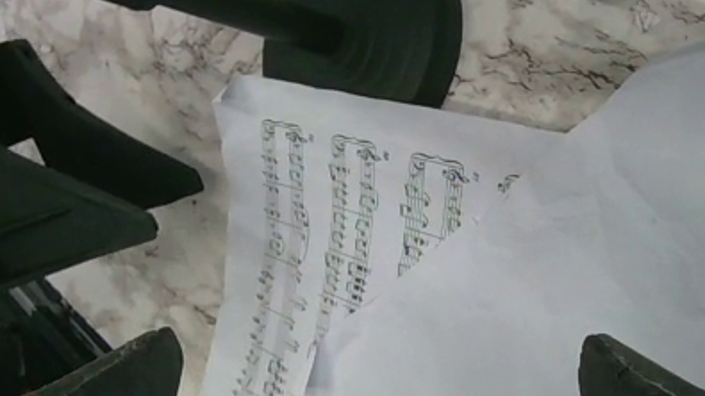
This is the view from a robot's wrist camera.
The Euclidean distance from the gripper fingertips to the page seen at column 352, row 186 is 6.6 inches.
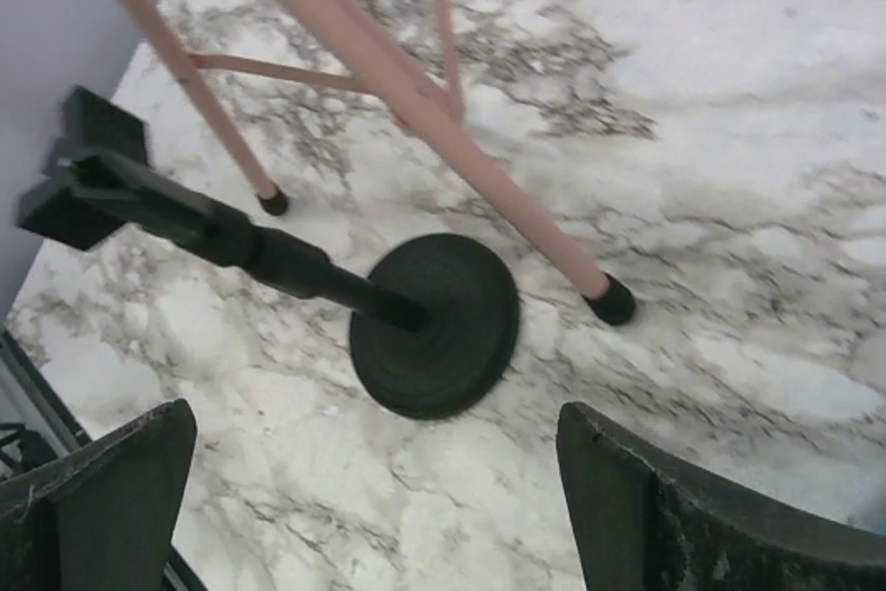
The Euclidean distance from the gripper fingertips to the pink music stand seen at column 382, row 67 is 5.6 inches.
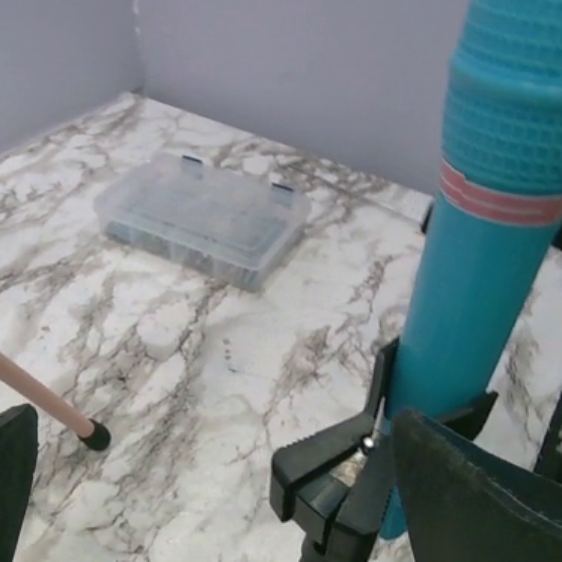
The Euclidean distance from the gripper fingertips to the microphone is 4.4 inches.
